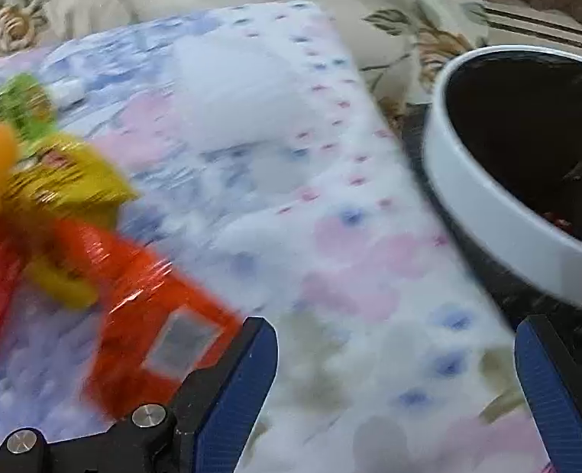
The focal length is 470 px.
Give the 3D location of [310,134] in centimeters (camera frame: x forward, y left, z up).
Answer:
(26.0, -1.0, 5.7)

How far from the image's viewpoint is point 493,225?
7.17 inches

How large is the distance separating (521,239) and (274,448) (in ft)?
0.41

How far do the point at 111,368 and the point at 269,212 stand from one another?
10.7 centimetres

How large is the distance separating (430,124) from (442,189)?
35mm

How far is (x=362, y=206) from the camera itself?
0.22 m

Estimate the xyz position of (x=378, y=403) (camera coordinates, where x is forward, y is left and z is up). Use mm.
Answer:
(163, -30, -61)

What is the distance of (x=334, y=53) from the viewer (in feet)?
1.05

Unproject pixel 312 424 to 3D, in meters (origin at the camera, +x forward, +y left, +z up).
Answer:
(0.160, -0.005, -0.067)

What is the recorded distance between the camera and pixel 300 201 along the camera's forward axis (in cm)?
22.6

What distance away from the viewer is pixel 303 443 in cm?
15.5

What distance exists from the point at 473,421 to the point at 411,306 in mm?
54

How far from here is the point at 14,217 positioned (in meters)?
0.18

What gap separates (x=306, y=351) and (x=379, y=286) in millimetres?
42

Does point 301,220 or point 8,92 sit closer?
point 301,220

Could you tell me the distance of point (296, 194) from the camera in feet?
0.75

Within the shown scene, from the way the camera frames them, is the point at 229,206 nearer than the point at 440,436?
No

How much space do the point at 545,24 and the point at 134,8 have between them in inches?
58.32

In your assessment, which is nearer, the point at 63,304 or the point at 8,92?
the point at 63,304

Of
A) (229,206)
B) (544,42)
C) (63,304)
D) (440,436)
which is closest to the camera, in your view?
(440,436)

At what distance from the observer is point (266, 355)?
11.4cm

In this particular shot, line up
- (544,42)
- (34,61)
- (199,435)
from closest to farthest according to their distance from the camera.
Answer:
(199,435), (34,61), (544,42)

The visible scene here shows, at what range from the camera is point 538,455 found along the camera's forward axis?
0.461ft
